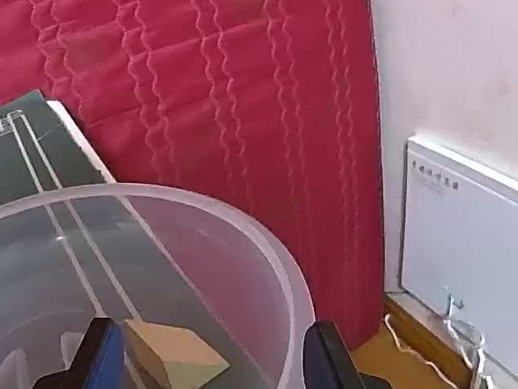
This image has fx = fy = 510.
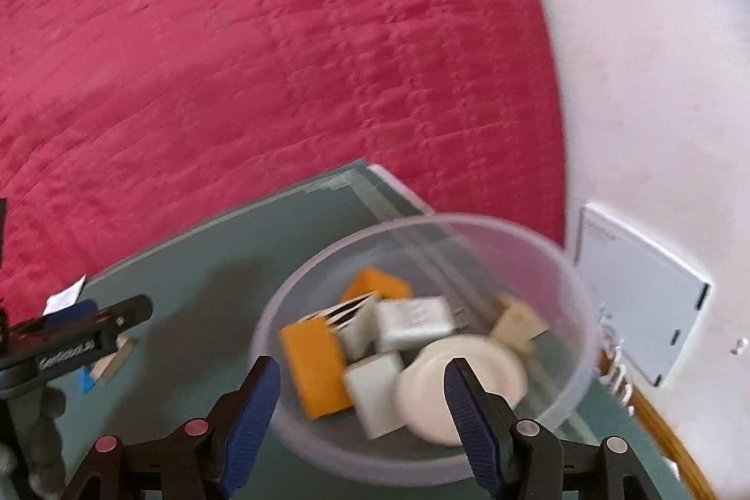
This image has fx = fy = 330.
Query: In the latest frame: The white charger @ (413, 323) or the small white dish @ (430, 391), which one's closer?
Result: the small white dish
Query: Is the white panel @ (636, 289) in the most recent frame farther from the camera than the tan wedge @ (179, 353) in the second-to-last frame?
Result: yes
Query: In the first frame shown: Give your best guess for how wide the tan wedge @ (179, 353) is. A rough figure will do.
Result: approximately 0.03 m
